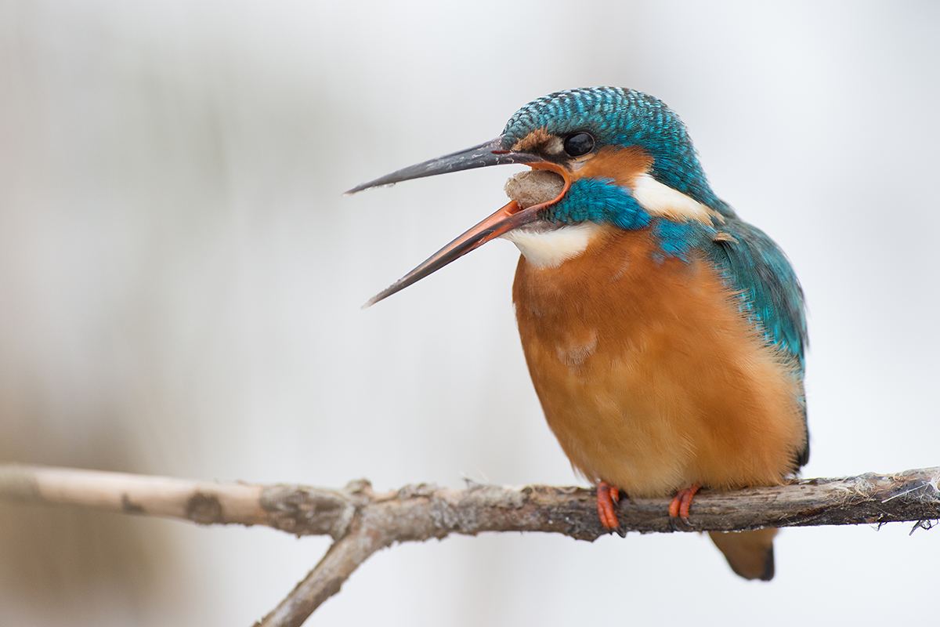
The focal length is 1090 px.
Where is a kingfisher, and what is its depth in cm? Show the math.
Location: (644, 309)
Endpoints: (531, 102), (771, 575)
Apparent span = √((771 - 531)² + (575 - 102)²) = 530 px
Physical span ≈ 11.2 cm
Depth = focal length · physical span / apparent span = 1090 · 11.2 / 530 = 23.0 cm
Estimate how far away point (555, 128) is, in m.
0.223
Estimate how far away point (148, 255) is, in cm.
24.9
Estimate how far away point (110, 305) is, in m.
0.236
